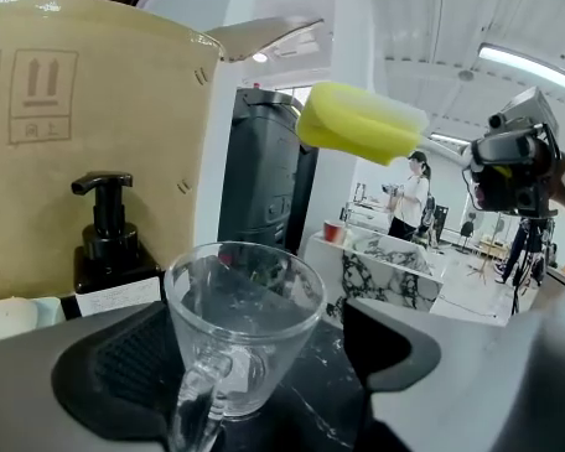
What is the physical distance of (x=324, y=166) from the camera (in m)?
1.096

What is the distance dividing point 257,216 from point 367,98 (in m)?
0.691

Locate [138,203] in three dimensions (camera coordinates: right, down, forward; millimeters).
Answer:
(-144, -21, 152)

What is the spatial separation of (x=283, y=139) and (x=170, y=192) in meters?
0.709

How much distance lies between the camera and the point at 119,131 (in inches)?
4.28

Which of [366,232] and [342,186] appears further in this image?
[342,186]

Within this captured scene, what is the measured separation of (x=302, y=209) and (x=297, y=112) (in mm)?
661

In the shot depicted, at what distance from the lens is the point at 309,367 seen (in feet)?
0.475

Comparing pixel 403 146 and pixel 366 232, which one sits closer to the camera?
pixel 403 146

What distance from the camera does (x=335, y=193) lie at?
108.8 centimetres

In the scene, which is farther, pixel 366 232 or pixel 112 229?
pixel 366 232

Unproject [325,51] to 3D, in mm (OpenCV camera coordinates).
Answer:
(1109, -3850, 3211)

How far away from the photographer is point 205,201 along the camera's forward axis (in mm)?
485

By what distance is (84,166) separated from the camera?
95 mm

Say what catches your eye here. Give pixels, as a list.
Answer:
- cup (239, 328)

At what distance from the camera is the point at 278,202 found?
0.882 metres

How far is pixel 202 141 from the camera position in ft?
0.615

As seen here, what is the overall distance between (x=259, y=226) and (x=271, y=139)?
368 mm
